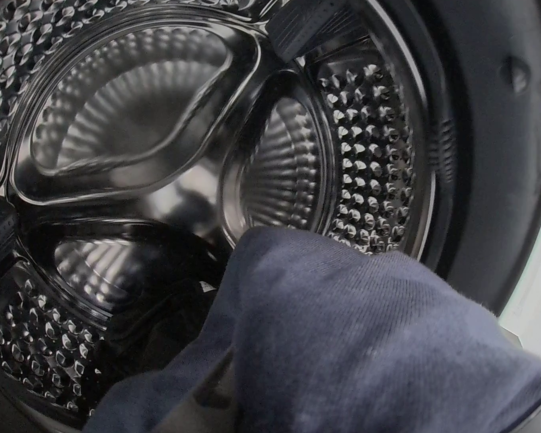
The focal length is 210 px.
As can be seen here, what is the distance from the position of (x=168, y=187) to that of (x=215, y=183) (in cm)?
5.8

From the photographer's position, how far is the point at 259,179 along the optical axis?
0.30 metres

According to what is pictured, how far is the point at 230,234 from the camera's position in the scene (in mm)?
272

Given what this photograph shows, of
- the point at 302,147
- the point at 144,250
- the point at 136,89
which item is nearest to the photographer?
the point at 136,89

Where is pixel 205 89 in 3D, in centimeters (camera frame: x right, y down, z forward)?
(-8.4, -16.1, 23.3)

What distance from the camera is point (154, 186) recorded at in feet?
0.76

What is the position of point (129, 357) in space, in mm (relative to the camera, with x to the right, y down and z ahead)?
(-157, 154, 172)

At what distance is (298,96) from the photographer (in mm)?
306

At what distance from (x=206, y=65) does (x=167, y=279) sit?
30.1 cm

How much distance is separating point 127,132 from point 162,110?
0.05m

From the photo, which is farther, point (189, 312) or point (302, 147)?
point (302, 147)

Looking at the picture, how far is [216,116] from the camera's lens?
0.24 m

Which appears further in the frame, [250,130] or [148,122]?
[250,130]

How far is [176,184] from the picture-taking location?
0.787ft

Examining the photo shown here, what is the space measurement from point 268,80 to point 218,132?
0.373ft

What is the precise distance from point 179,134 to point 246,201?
0.12 metres

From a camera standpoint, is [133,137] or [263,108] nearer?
[133,137]

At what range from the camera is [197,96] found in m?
0.23

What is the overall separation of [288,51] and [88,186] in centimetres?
29.7

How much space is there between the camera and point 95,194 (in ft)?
0.68

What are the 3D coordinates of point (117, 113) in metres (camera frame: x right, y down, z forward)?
(-0.183, -0.123, 0.198)

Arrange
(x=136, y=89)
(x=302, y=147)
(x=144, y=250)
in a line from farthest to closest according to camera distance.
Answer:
(x=302, y=147) → (x=144, y=250) → (x=136, y=89)

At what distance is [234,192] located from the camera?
274 millimetres
